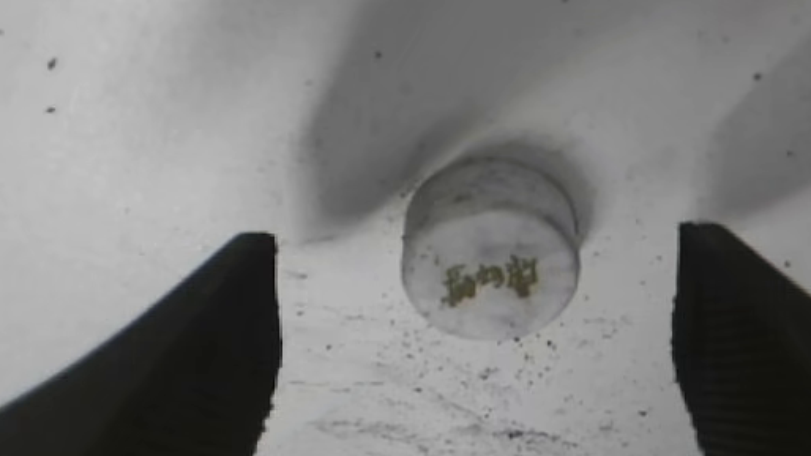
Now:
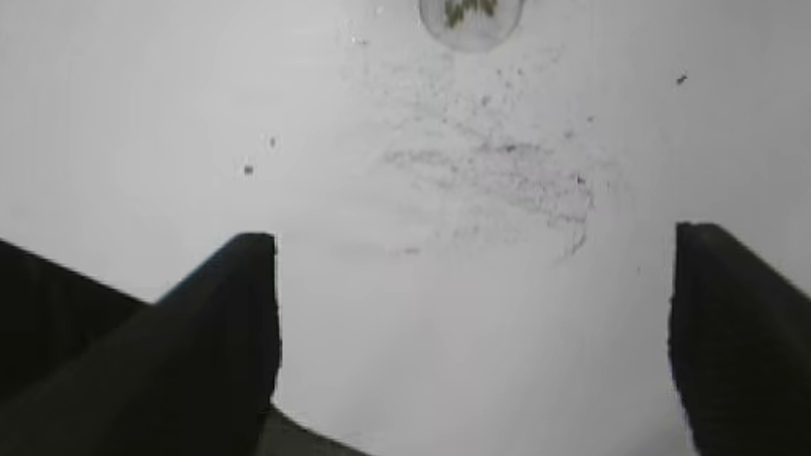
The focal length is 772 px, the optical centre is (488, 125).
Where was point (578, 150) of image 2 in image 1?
[616, 448]
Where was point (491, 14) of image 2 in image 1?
[524, 295]
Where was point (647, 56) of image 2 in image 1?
hidden
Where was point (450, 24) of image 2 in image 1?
[451, 301]
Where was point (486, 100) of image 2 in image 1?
[490, 372]
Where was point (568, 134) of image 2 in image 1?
[607, 428]
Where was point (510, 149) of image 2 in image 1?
[514, 435]
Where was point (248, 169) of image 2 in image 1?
hidden
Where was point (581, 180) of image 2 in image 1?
out of view
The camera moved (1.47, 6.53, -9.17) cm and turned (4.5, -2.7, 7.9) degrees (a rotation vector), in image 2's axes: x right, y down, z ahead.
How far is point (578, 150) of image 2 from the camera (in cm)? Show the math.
Same point in image 1: (616, 448)
Lens distortion: small
Without the rotation = (616, 448) rotated by (-4.5, 2.7, -7.9) degrees = (709, 501)
Parallax in y = 501 - 150 = 351 px
Pixels from centre = 501 - 125 = 376 px
Depth = (focal length × move down - pixels from centre × move ahead) / parallax = (772 × 6.53 - 376 × (-9.17)) / 351 = (5041.16 - (-3447.92)) / 351 = 8489.08 / 351 = 24.2 cm
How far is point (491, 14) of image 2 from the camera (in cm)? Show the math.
Same point in image 1: (524, 295)
Lens distortion: small
Without the rotation = (524, 295) rotated by (-4.5, 2.7, -7.9) degrees = (589, 351)
Parallax in y = 351 - 14 = 337 px
Pixels from centre = 351 - 125 = 226 px
Depth = (focal length × move down - pixels from centre × move ahead) / parallax = (772 × 6.53 - 226 × (-9.17)) / 337 = (5041.16 - (-2072.42)) / 337 = 7113.58 / 337 = 21.1 cm
